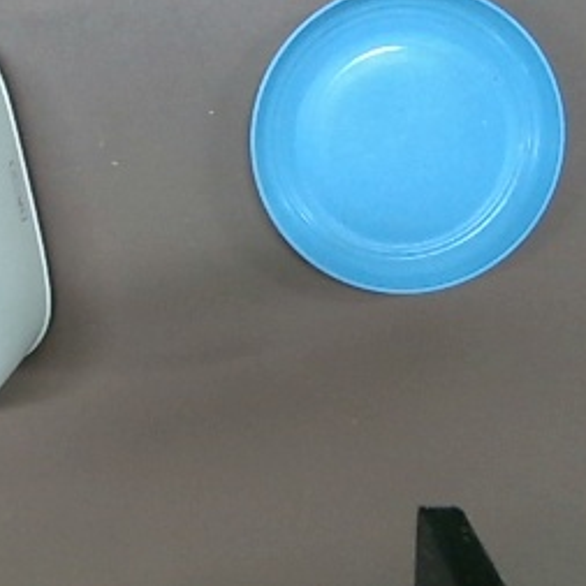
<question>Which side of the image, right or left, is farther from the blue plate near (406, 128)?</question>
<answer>left</answer>
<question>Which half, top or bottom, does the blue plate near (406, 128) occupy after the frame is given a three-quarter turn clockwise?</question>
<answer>top</answer>
